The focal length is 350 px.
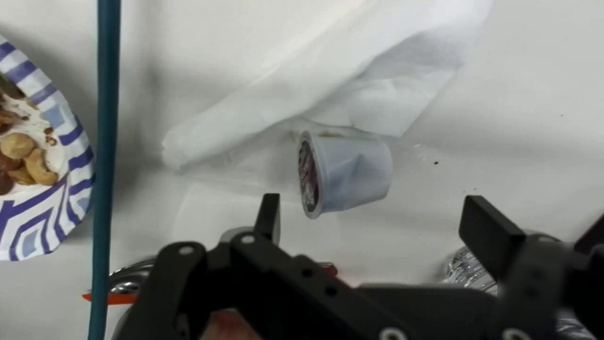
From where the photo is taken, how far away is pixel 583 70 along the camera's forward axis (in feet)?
0.673

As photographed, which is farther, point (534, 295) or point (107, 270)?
point (107, 270)

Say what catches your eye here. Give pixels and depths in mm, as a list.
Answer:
- napkin [297,94]: 163 mm
- worktop [532,90]: 209 mm
- pod [352,172]: 182 mm

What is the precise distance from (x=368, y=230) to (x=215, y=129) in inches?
5.87

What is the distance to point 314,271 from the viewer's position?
92 millimetres

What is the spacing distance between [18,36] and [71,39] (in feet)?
0.080

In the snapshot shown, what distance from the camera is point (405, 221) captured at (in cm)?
26.3

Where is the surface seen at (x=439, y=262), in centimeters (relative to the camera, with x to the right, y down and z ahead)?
(11.4, 7.8, 29.4)

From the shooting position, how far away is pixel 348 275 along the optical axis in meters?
0.293

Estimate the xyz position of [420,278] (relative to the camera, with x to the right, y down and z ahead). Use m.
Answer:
(0.102, 0.094, 0.304)

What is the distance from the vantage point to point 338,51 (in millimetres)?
159

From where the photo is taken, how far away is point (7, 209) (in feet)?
0.683

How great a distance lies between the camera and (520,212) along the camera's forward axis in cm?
26.8

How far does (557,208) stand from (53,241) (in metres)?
0.344

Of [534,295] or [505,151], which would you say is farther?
[505,151]

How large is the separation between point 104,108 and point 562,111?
0.262 meters

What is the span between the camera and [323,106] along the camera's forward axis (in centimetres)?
19.8
